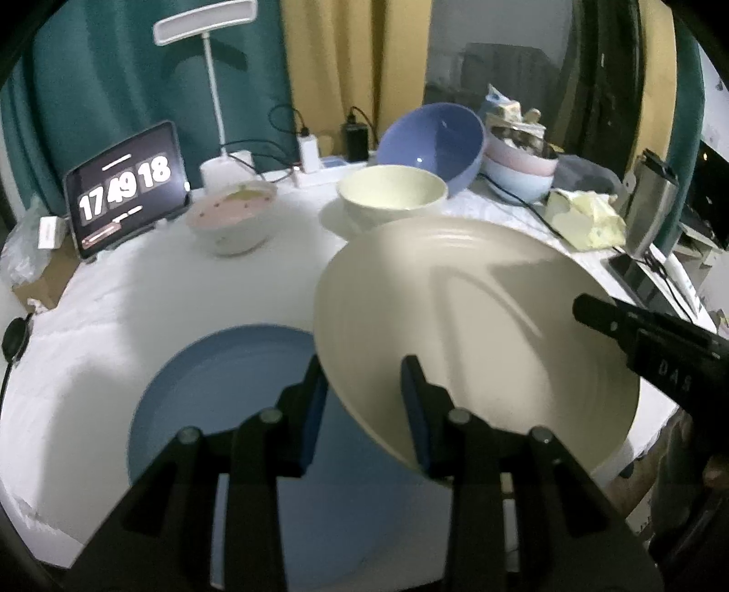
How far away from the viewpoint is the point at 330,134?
45.1 cm

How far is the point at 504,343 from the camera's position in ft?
0.520

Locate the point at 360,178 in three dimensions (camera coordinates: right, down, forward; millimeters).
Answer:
(-2, -137, 313)

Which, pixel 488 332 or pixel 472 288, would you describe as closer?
pixel 488 332

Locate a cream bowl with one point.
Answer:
[392,195]

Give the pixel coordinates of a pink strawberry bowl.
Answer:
(232, 219)

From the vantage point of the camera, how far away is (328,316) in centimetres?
13.2

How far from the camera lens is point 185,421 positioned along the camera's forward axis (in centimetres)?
16.3

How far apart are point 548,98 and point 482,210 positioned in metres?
1.095

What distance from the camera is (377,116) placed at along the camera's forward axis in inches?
17.44

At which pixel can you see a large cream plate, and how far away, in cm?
(479,327), 16.6 cm

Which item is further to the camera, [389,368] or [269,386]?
[269,386]

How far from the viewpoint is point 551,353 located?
0.148 meters

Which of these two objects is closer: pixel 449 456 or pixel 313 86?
pixel 449 456

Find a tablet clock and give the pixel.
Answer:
(125,186)

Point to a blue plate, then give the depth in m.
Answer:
(219, 391), 0.183 m

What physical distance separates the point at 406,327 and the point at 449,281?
54 millimetres

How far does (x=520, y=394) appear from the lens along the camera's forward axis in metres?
0.134

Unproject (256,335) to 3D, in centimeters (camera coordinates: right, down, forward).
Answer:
(-8.2, 3.3, 20.5)

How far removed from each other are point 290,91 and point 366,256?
446 mm

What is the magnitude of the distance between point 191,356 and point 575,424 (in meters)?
0.266

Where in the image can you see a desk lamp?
(204,31)

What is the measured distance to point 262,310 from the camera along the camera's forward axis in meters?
0.248
